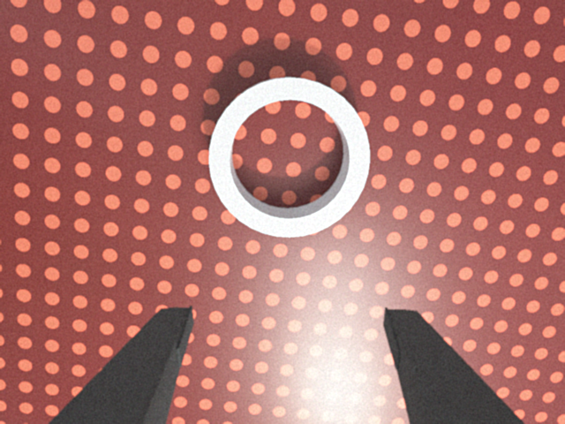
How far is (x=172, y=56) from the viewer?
286mm

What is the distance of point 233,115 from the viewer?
275 millimetres

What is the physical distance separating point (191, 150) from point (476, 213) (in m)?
0.206

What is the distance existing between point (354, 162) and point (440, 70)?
8.4 cm

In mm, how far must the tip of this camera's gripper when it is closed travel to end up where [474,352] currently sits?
299

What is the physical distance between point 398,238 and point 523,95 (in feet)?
0.412

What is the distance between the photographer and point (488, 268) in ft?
1.113

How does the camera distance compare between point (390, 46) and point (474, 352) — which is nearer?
point (390, 46)

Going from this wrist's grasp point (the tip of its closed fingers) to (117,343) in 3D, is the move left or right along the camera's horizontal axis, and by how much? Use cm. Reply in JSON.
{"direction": "left", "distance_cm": 12.7}

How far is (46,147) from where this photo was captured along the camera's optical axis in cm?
30.0

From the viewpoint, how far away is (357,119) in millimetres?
279

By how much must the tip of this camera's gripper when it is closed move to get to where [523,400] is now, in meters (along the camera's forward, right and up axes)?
(0.260, 0.199, -0.130)

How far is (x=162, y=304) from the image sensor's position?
13.30 inches

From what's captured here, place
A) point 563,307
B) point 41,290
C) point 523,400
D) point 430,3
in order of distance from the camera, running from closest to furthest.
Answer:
point 430,3
point 41,290
point 563,307
point 523,400

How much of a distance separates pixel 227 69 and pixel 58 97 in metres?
0.110

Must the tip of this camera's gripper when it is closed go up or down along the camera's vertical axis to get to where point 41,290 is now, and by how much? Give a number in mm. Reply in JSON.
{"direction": "down", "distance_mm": 30}

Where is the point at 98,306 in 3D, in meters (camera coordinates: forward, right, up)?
(0.337, -0.136, -0.070)

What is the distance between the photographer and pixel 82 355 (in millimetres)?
348

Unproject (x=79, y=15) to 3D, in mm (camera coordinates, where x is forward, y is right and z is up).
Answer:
(277, -124, 120)

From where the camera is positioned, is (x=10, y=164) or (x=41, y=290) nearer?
(x=10, y=164)

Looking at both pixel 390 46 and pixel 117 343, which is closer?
pixel 390 46

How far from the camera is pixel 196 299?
338mm

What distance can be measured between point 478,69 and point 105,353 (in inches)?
13.23

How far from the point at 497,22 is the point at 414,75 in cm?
6.0

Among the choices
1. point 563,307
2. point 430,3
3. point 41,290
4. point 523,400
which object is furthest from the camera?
point 523,400

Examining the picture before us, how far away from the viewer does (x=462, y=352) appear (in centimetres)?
36.1

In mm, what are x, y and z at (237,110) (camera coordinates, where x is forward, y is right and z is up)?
(274, -27, 61)
